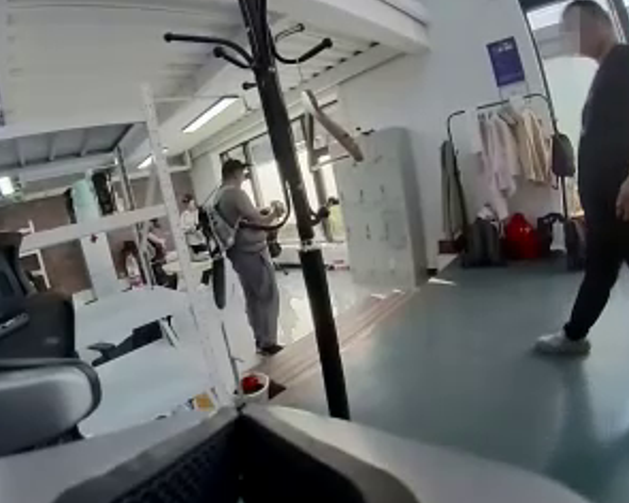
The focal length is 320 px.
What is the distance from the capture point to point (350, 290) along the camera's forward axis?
13.563 feet

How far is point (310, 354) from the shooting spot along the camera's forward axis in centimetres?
233.6

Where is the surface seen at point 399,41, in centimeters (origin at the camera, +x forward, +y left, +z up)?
(305.0, -96.4, 214.6)

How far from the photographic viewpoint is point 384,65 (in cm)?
371.1

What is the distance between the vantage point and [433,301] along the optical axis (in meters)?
2.740

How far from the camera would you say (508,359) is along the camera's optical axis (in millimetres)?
1637

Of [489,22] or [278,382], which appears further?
[489,22]

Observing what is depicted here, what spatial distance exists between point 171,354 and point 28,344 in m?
1.293

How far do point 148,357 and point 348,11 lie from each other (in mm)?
2884

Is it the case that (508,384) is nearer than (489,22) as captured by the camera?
Yes

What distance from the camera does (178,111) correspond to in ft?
11.842

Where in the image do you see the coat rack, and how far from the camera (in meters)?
[305,218], 0.672 meters

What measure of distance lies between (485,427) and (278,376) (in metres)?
1.308

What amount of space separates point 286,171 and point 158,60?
2.948 m

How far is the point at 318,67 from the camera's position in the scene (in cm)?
409.7

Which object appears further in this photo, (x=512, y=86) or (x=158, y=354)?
(x=512, y=86)

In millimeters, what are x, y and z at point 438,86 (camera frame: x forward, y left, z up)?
(3407, -1441, 1818)

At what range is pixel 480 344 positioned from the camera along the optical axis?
1868 millimetres
